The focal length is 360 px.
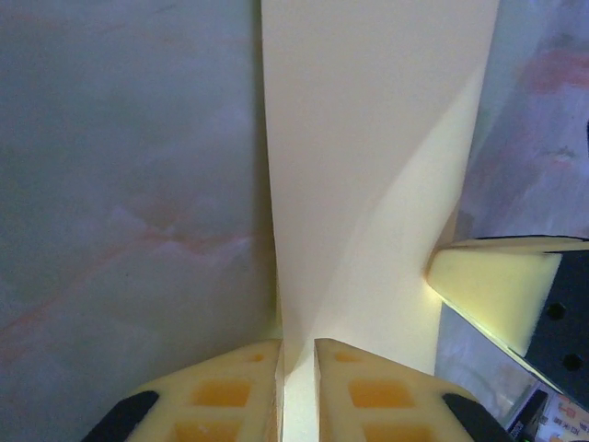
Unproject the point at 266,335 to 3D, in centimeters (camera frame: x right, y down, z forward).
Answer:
(-0.8, 3.1, 9.6)

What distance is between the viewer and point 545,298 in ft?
0.380

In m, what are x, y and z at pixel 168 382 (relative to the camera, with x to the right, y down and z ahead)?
(-0.024, 0.031, 0.068)

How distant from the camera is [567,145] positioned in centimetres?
23.8

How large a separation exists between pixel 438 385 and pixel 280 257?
0.147 ft

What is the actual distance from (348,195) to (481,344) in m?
0.185

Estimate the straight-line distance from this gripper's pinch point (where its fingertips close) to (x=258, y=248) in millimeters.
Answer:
27

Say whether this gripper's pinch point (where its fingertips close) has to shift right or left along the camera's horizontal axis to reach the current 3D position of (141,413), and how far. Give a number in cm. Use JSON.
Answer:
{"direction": "left", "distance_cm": 2.6}

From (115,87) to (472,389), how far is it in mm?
274

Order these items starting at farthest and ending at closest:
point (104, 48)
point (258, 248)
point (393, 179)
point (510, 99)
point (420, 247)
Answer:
point (510, 99) → point (420, 247) → point (393, 179) → point (258, 248) → point (104, 48)

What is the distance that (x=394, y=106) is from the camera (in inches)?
4.13

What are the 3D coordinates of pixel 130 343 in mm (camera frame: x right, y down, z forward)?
(-33, 24, 71)

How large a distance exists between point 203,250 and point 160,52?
0.038 m

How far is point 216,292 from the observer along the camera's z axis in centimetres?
8.2

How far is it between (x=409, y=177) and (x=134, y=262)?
0.089m

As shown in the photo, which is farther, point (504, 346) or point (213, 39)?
point (504, 346)

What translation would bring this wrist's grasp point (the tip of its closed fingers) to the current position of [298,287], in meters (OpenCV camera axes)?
(0.000, -0.012, 0.003)

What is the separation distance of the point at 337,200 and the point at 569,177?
0.253m

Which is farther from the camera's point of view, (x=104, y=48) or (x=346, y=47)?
(x=346, y=47)

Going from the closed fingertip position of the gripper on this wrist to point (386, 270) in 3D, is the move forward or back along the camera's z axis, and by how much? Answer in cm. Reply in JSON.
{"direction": "forward", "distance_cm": 3.1}

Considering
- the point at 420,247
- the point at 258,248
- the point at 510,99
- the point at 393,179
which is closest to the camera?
the point at 258,248

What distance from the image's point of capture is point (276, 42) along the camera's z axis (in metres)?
0.075

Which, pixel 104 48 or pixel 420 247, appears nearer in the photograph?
pixel 104 48

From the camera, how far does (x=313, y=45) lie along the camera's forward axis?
0.264 feet

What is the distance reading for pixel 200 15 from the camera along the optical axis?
0.208 ft

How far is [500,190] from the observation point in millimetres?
179

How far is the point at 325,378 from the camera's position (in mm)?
70
